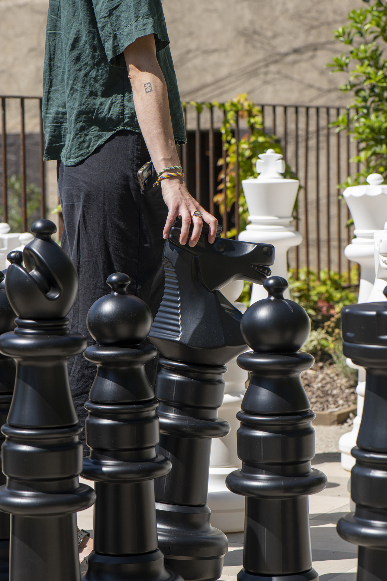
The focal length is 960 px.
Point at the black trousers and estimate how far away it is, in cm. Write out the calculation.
Pixel: (111, 239)
Endpoints: (87, 453), (120, 132)
Size in the image = √((120 − 87)² + (453 − 132)²) = 323 px
Real size ≈ 76.8 cm
Depth = focal length × real size / size in the image = 960 × 76.8 / 323 = 228.3 cm
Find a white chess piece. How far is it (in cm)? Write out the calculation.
Pixel: (228, 444)
Endpoints: (224, 531), (237, 280)
Size in the image = √((237 − 224)² + (531 − 280)²) = 251 px
Real size ≈ 67.3 cm
Depth = focal length × real size / size in the image = 960 × 67.3 / 251 = 257.4 cm
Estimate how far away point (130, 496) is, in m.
1.713
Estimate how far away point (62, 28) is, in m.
2.315
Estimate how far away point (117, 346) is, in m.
1.708
